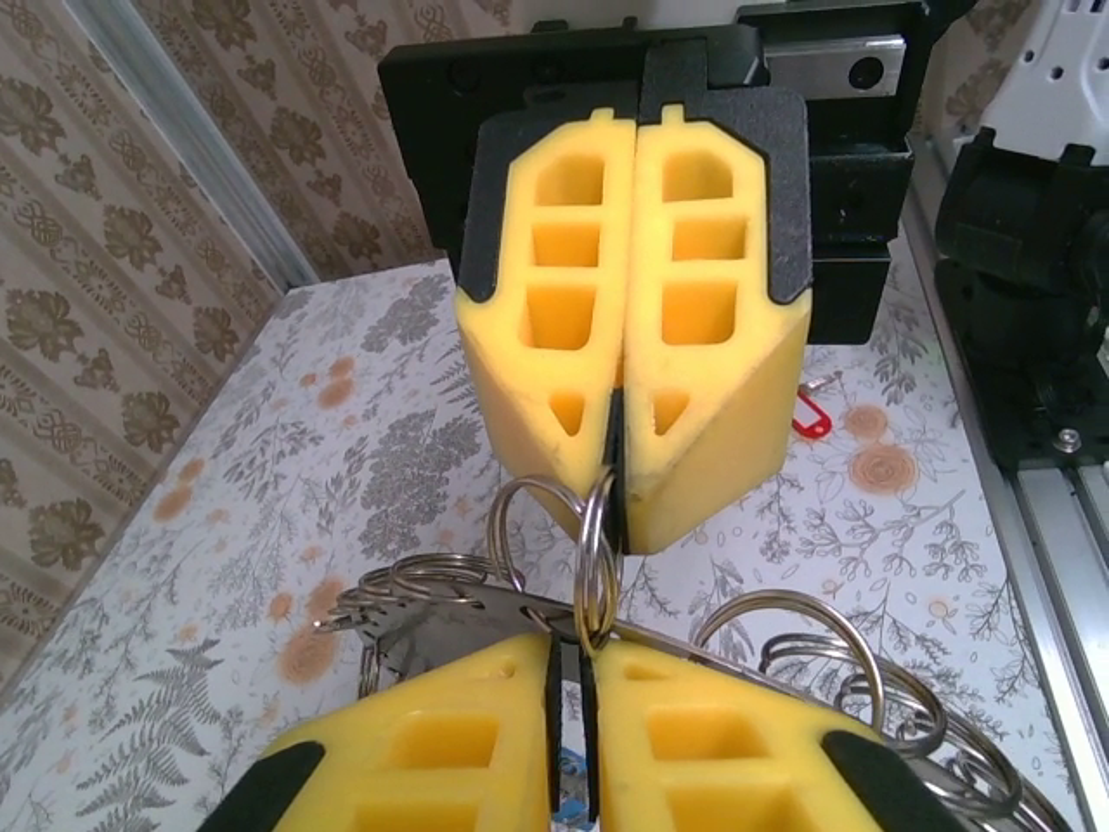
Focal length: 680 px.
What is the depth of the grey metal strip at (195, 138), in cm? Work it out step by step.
True size: about 5.5 cm
Edges: (177, 151), (215, 124)
Size in the image = sqrt((215 - 177)^2 + (151 - 124)^2) = 47 px
Depth = focal length * true size / size in the image = 680 * 5.5 / 47 = 79.6 cm
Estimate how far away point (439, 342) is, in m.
0.675
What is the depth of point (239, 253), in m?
0.853
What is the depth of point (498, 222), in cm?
10.4
